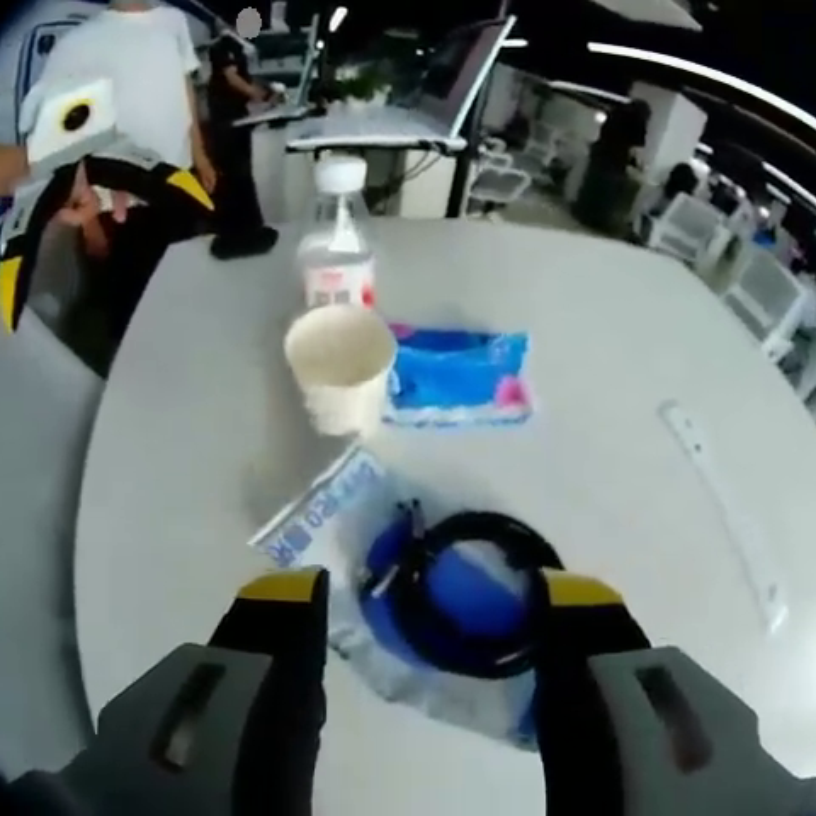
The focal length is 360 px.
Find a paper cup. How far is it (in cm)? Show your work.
Position in the image: (337, 347)
Endpoints: (340, 305), (340, 434)
Apparent size = 434 - 305 = 129 px
Real size ≈ 8.6 cm
Depth = focal length × real size / apparent size = 360 × 8.6 / 129 = 24.0 cm
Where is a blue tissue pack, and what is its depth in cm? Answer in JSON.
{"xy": [454, 378], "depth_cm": 29.4}
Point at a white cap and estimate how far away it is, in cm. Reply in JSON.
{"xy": [337, 174], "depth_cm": 16.9}
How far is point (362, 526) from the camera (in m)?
0.215
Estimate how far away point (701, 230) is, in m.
1.852
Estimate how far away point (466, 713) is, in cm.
14.8
